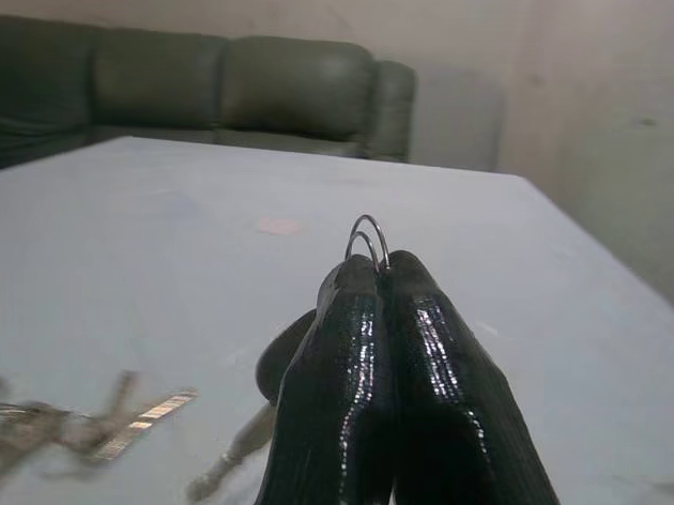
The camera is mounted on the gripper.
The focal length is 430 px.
Q1. The point at (527,361) to the point at (426,274), how far? Report lengths in cm.
A1. 23.1

Q2. The point at (115,356) to the point at (604,204), how far? Report lengths in cm.
A2. 98.6

Q3. The point at (413,305) to the point at (353,171), how far? Report lengths in cm.
A3. 78.7

Q4. What distance is the point at (426,274) from the camera at? Report lengths in cm.
A4. 8.7

Q5. Can you tell how far the point at (527,361) is from the camera? Report lengths in cm.
A5. 28.1

Q6. farther from camera: the point at (167,205) than the point at (604,204)? Answer yes or no.
A6. No

Q7. What's the camera's distance to the point at (115,356)? Report lengths in cm.
A7. 25.1

Q8. In this picture, how far from the camera is the point at (413,305)? Report lengths in cm.
A8. 7.3

